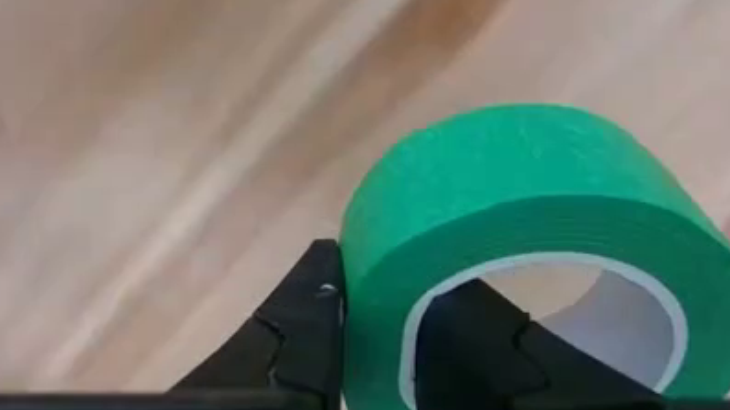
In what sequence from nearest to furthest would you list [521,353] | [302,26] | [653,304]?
1. [521,353]
2. [653,304]
3. [302,26]

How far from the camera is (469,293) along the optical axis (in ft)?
0.270

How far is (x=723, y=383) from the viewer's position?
9.6 cm

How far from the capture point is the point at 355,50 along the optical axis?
0.391 ft

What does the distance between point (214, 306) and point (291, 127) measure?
0.157 ft

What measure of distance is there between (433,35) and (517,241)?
58 mm

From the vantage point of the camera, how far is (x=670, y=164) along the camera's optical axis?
0.149m

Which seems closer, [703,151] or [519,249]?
[519,249]

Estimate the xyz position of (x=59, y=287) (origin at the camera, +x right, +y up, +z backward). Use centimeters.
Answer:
(-6.9, -1.9, -12.9)

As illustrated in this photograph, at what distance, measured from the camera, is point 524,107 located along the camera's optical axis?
91 mm

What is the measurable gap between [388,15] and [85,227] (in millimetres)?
78

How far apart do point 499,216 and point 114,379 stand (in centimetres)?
11.2

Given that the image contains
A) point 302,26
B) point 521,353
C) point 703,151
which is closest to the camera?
point 521,353

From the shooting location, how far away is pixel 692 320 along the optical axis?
8.9cm

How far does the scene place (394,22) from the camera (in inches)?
4.66

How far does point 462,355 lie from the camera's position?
6.8 cm

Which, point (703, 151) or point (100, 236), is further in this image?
point (703, 151)

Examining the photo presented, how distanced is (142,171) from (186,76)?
23mm

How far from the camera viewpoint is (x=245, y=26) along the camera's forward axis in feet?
0.369

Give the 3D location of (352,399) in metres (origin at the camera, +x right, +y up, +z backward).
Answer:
(-0.002, -0.029, -0.090)

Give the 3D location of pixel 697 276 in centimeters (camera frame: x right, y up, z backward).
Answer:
(4.4, -0.9, -8.4)

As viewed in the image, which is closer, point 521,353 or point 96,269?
point 521,353

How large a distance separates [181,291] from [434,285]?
0.247ft
